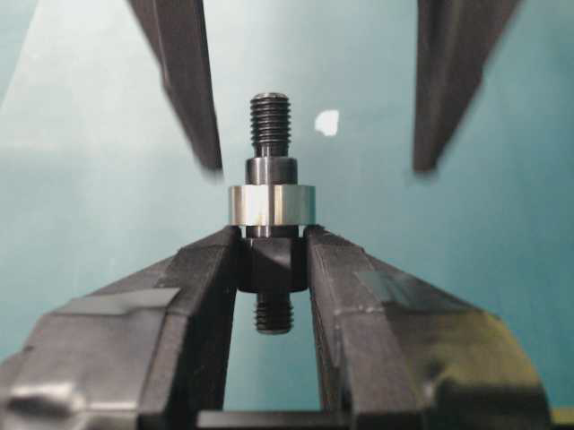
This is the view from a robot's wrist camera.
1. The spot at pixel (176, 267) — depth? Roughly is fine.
11 cm
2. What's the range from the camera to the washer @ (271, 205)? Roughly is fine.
15 cm
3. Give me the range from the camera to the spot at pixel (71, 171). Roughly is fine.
30 cm
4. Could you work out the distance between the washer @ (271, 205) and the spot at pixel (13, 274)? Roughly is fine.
17 cm
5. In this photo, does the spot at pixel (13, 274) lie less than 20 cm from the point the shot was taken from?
nope
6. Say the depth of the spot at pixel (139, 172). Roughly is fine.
29 cm
